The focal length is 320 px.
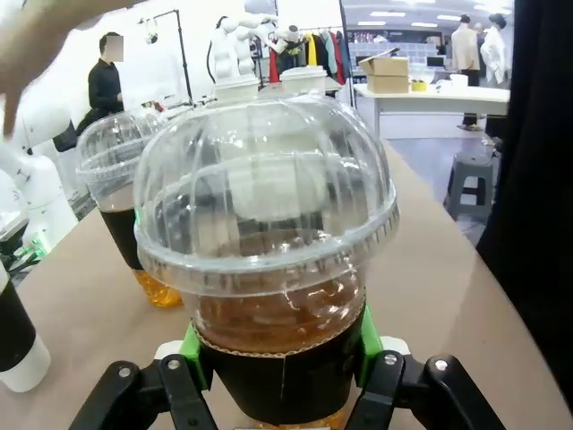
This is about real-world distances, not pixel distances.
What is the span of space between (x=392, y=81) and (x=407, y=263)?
1.45 meters

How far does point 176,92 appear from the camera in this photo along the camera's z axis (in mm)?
2307

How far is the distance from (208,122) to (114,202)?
177 millimetres

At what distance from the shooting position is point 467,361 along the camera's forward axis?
0.646 feet

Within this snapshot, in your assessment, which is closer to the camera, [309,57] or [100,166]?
[100,166]

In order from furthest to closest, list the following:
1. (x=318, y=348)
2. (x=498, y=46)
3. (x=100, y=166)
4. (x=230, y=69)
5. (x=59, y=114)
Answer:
(x=498, y=46)
(x=230, y=69)
(x=59, y=114)
(x=100, y=166)
(x=318, y=348)

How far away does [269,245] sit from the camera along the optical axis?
3.43 inches

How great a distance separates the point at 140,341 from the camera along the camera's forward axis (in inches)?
9.99

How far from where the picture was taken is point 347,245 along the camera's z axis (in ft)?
0.29

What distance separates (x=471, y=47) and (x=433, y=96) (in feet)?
11.57

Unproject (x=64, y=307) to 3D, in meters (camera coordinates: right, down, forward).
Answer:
(-0.252, 0.096, 0.298)

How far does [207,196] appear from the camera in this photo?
3.45 inches

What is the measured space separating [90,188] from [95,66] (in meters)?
2.70

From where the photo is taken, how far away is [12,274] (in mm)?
595

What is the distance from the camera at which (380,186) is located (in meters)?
0.10

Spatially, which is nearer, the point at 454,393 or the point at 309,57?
the point at 454,393

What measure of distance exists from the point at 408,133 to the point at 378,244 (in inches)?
173.69

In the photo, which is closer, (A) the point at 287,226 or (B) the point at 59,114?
(A) the point at 287,226

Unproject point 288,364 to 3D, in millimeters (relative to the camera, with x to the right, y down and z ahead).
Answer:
(0, 46, 99)

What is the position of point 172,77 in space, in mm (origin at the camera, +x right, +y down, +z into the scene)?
(-900, -1138, 2254)

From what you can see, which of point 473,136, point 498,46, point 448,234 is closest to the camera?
point 448,234

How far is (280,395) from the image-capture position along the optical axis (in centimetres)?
10.8

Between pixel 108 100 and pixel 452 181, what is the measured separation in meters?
2.60
